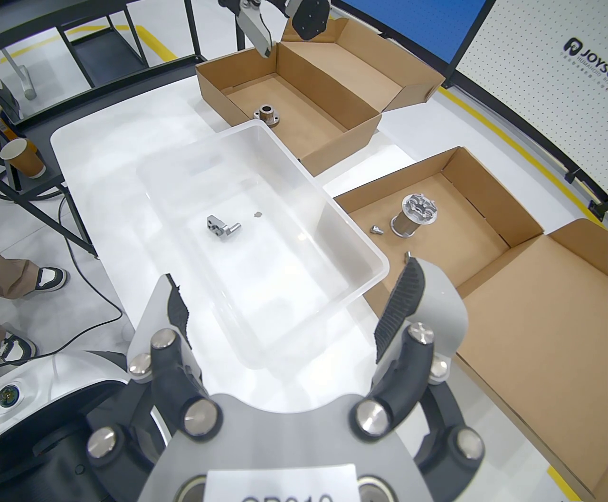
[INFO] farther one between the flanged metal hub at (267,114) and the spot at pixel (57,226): the spot at pixel (57,226)
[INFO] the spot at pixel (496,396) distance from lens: 21.4 cm
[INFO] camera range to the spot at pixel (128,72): 147.5 cm
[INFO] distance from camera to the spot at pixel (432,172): 45.2 cm
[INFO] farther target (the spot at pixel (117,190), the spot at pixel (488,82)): the spot at pixel (488,82)
